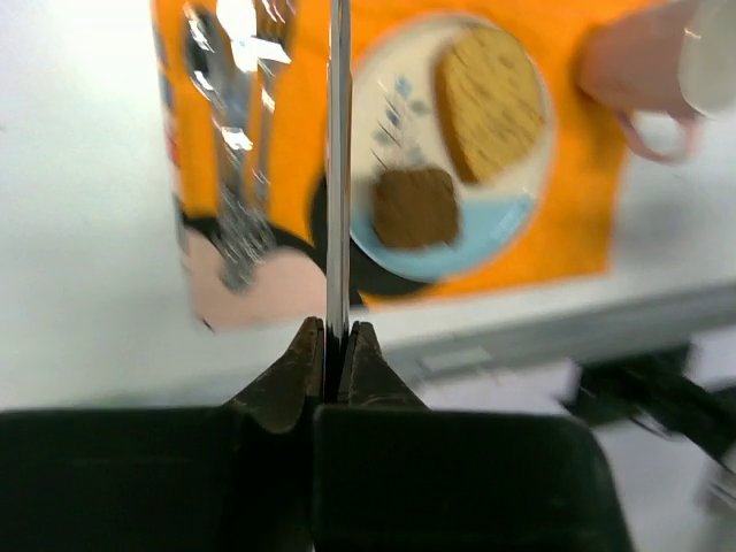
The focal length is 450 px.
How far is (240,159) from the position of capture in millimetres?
322

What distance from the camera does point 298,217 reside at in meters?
0.35

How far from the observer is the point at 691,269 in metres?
0.53

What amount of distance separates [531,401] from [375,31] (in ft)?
1.36

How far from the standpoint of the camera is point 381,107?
0.34 meters

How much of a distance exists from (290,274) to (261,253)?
0.097 feet

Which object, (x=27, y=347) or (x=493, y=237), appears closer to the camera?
(x=27, y=347)

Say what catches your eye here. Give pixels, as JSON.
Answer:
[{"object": "thin silver utensil", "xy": [337, 173]}]

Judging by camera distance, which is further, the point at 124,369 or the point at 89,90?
the point at 124,369

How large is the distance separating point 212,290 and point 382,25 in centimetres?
23.2

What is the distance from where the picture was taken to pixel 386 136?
0.35 m

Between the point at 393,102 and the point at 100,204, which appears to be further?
the point at 393,102

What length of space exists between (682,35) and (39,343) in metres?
0.49

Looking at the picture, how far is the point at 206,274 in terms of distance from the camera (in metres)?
0.34

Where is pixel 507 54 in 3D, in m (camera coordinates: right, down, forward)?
(0.111, -0.169, 0.335)

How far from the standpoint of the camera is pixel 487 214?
0.40 m

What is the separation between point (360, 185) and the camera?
0.35 meters

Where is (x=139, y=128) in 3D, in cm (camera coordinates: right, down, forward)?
(-14.6, -10.1, 29.8)
